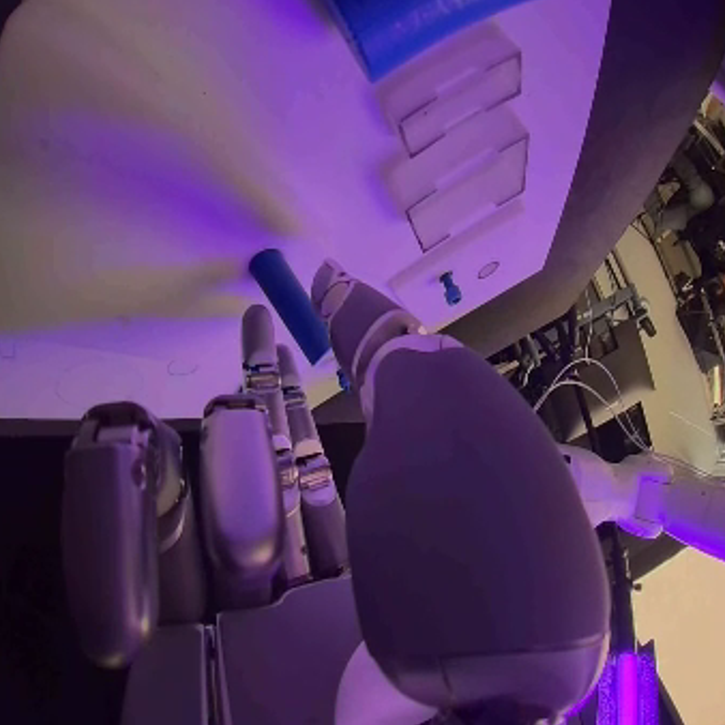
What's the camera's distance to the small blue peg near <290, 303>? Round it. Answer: Around 5 inches.
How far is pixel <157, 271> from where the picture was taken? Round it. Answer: Around 5 inches.
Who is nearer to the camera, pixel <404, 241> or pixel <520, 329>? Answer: Pixel <404, 241>.
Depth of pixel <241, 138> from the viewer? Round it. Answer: Around 3 inches.
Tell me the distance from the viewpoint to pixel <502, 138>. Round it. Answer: Around 4 inches.
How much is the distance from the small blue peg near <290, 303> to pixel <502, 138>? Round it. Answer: Around 4 inches.
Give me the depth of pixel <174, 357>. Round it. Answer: Around 7 inches.
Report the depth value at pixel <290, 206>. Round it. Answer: Around 5 inches.
